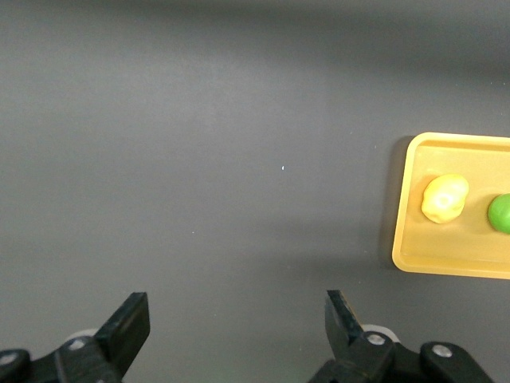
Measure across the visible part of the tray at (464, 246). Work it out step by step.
Actual span ≈ 26.4 cm
Opposite edges: (450, 273), (460, 135)
Span in pixels = sqrt((460 - 450)^2 + (273 - 135)^2) = 138 px
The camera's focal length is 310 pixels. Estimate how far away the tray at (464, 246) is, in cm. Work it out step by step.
Depth = focal length * actual span / span in pixels = 310 * 26.4 / 138 = 59.3 cm
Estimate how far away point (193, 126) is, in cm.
58.6
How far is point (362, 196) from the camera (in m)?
0.600
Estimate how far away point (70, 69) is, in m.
0.573
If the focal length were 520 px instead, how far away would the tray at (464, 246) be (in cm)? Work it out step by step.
Depth = focal length * actual span / span in pixels = 520 * 26.4 / 138 = 99.5 cm
